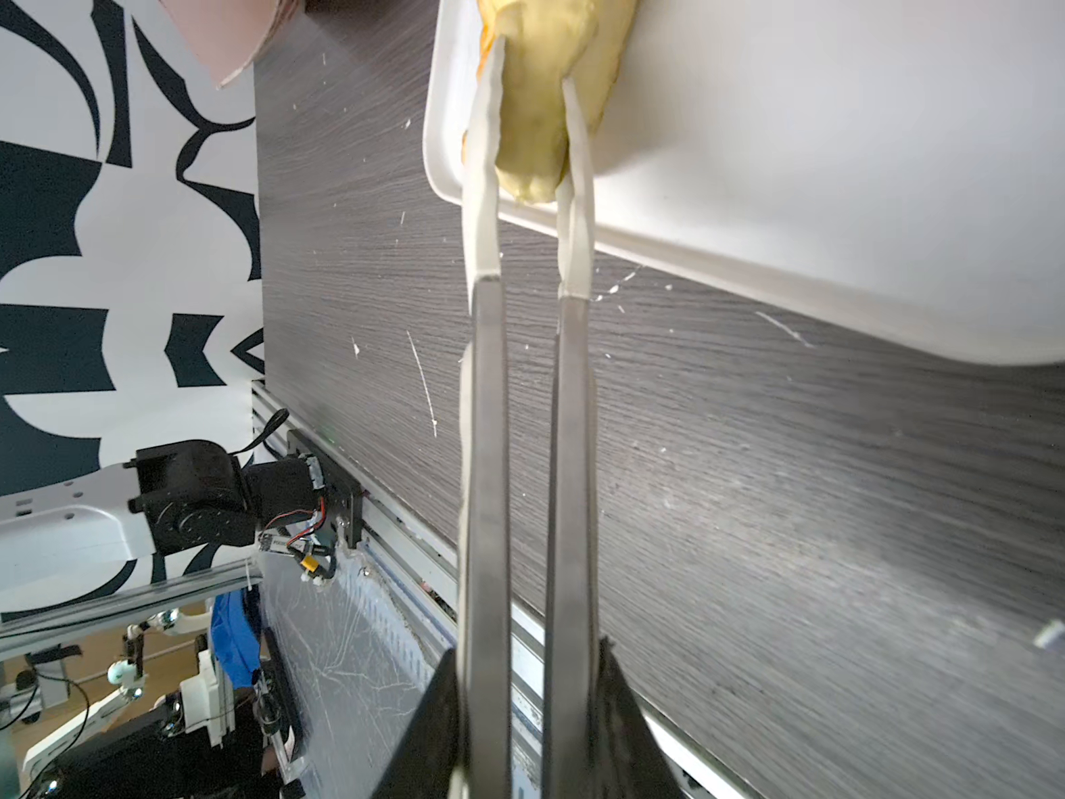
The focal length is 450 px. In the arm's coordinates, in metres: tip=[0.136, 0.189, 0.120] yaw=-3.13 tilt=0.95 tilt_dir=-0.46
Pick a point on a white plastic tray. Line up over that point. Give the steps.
White plastic tray: at (928, 173)
Where the gripper would land: (754, 542)
Offset right in the image ≈ 0.041 m
Offset up in the image ≈ 0.106 m
Image right, in the arm's axes = (cos(yaw), sin(yaw)) = (cos(-3.13), sin(-3.13)) = (-1.000, -0.012)
Image up, in the arm's axes = (-sin(yaw), cos(yaw)) = (0.012, -1.000)
Move = offset right * image right + offset up * image up = 0.041 * (-1.000, -0.012) + 0.106 * (0.012, -1.000) = (-0.040, -0.106) m
New position = tip + move = (0.136, 0.189) + (-0.040, -0.106) = (0.096, 0.083) m
Distance to move = sqrt((-0.040)^2 + (-0.106)^2) = 0.113 m
Already lined up (within 0.02 m)? 0.113 >= 0.02, so no
